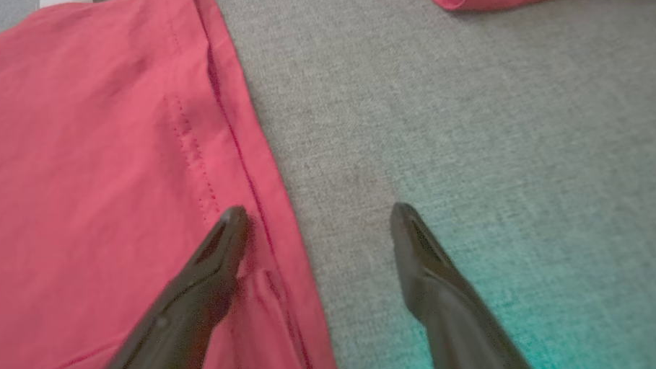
Operator: Out of the spot at pixel [150, 290] and the spot at pixel [373, 64], which one is the farther away?
Robot: the spot at pixel [373, 64]
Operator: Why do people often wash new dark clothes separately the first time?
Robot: Loose dye can come out and stain other clothes.
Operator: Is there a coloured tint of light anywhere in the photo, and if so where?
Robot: Yes, teal at the lower right
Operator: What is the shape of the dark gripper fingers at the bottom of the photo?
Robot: Narrow with rounded tips
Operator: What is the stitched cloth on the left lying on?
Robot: It is lying on a grey, fabric-like surface.
Operator: What is the Euclidean distance between the spot near [255, 187] and the spot at pixel [221, 294]?
Robot: ~36 millimetres
Operator: is the camera less than 50 millimetres away from the spot at pixel [335, 100]
Robot: no
Operator: Is the spot near [255, 187] more distant from the camera than 50 millimetres?
Robot: yes
